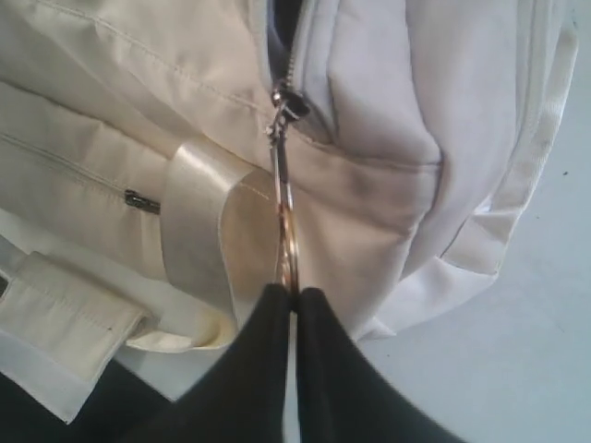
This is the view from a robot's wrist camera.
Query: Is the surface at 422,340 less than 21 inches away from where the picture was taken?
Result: Yep.
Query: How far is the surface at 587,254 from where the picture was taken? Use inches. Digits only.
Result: 11.7
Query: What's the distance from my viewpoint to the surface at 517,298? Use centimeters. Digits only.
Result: 29.8
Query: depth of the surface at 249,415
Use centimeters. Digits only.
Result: 6.4
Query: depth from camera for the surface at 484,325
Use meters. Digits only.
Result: 0.298
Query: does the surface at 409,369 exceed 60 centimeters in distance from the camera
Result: Nope.
